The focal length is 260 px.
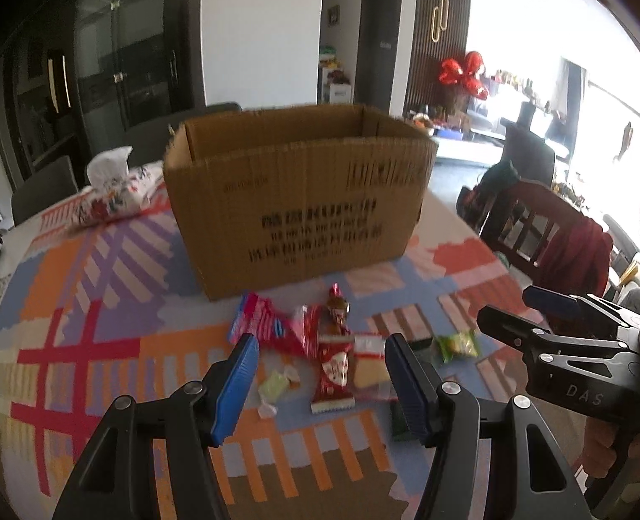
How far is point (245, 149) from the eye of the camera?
0.931 ft

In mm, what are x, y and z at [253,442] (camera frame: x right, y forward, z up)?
(-51, 155, -138)

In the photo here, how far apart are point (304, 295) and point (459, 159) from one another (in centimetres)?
265.0

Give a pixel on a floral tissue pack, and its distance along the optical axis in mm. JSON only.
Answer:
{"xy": [116, 188], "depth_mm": 330}

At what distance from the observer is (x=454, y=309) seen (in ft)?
0.822

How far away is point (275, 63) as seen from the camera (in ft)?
3.326

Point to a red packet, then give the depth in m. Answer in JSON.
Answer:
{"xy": [333, 372], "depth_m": 0.185}

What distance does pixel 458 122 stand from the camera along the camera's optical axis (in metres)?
2.033

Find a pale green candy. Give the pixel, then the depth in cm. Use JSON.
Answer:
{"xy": [274, 382], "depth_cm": 18.6}

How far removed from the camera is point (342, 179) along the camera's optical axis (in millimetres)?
195

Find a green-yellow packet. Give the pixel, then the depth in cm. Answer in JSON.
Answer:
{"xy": [458, 344], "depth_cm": 20.7}

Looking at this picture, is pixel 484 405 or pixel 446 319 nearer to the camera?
pixel 484 405

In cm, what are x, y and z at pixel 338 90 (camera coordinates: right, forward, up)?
(23.8, 294.4, 229.0)

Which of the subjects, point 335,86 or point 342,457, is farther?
point 335,86

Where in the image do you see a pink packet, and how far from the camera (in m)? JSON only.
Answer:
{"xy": [262, 322], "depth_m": 0.207}

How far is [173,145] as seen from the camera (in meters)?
0.178

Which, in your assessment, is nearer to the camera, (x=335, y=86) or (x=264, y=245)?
(x=264, y=245)

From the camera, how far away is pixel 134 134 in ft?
1.690

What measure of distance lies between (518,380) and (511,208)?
1.485 ft

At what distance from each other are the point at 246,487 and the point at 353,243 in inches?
9.36

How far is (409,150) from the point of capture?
0.634 ft

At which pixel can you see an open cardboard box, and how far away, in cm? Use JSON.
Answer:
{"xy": [299, 196], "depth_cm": 19.5}

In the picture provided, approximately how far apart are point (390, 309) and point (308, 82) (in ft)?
4.415
